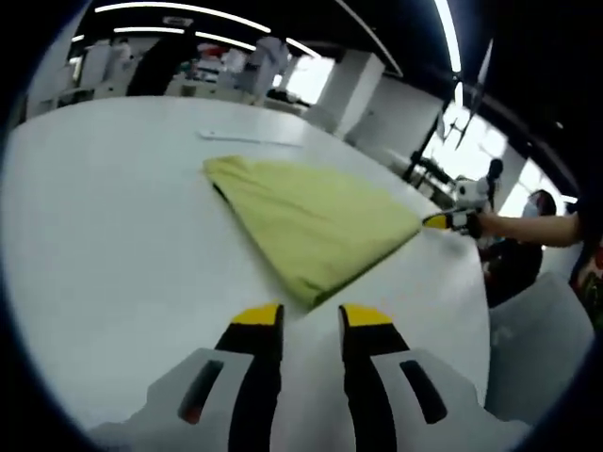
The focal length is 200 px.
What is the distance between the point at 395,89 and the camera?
3726 mm

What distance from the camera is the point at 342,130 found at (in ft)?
12.845

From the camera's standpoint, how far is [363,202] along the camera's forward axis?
0.329 meters

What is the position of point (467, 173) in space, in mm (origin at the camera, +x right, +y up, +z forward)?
(3319, 995, 3143)

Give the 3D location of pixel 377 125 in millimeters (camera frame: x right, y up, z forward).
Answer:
(1603, 2259, 4167)

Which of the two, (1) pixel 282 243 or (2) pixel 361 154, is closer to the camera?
(1) pixel 282 243

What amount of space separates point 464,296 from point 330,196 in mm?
275

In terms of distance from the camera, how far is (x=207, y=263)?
0.128m

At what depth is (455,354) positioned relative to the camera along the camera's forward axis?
0.131m

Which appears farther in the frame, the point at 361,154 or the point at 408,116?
the point at 408,116

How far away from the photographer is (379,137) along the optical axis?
4.203m

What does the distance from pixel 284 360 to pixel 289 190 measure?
20.0 cm

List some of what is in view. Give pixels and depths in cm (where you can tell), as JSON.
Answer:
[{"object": "thin pale strip", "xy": [250, 138], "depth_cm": 39.7}, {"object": "white table", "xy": [104, 245]}, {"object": "yellow-green garment", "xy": [311, 221], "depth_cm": 21.5}]

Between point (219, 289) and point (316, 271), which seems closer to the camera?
point (219, 289)

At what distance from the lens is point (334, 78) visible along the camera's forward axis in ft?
11.734

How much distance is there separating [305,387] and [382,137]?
4.868 m

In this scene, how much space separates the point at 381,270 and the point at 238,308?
0.496 feet

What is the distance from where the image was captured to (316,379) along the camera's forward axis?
9.1 cm
